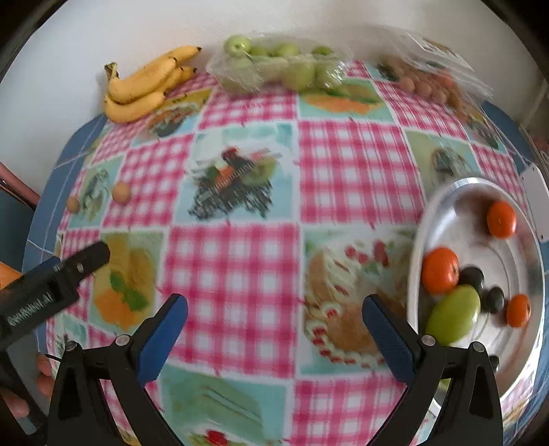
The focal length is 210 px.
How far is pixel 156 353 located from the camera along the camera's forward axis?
0.222 ft

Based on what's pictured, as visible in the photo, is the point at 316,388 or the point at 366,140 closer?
the point at 316,388

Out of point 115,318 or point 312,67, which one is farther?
point 312,67

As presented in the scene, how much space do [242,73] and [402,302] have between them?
28.8cm

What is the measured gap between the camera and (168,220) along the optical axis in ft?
0.631

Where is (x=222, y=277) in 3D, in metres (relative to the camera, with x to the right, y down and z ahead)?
(-0.042, 0.034, 0.167)

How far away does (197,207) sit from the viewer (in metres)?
0.192

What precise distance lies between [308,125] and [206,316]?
0.214 meters

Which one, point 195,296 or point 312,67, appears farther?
point 312,67

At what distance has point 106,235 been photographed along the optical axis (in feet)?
0.661

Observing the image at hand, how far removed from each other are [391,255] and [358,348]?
7.8 cm

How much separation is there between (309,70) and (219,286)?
0.256 meters

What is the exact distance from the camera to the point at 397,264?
0.488ft

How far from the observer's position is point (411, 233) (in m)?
0.155

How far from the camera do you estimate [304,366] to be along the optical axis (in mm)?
135

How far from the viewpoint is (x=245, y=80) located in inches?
8.11

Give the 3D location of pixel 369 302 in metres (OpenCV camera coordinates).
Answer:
(0.050, 0.035, 0.097)
